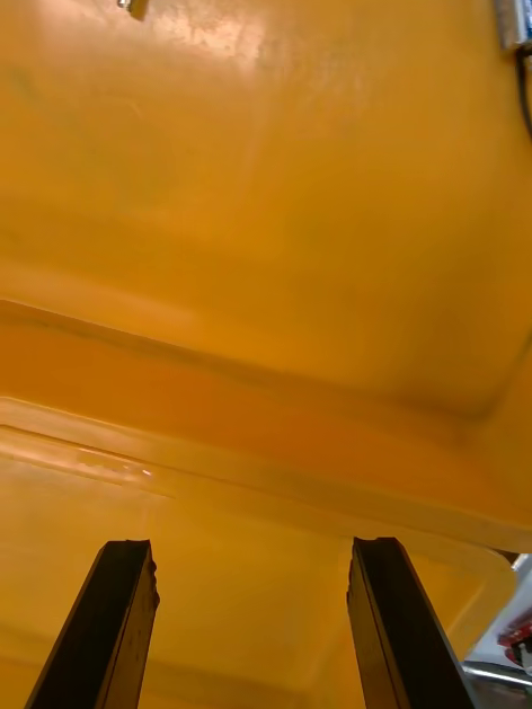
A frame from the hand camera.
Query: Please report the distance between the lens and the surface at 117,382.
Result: about 19.2 cm
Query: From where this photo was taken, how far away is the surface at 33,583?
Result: about 30.6 cm
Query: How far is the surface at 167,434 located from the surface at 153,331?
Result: about 6.8 cm
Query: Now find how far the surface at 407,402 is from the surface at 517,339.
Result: about 6.1 cm
